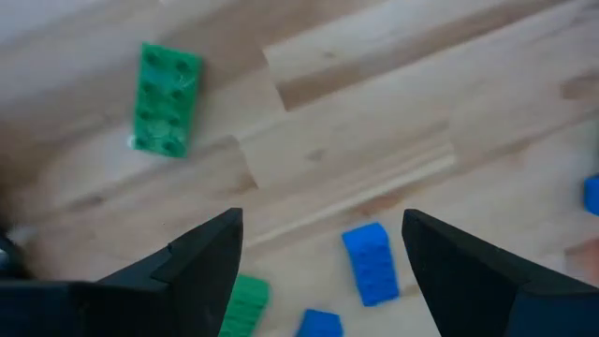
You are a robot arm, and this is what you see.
Input: After a vertical flip of this frame, where would the green block at (169,66) appear: left or right?
Output: Left.
Input: Scanning the photo from right to left, which object comes up first: the blue block at (367,239) or the green block at (169,66)?
Output: The blue block.
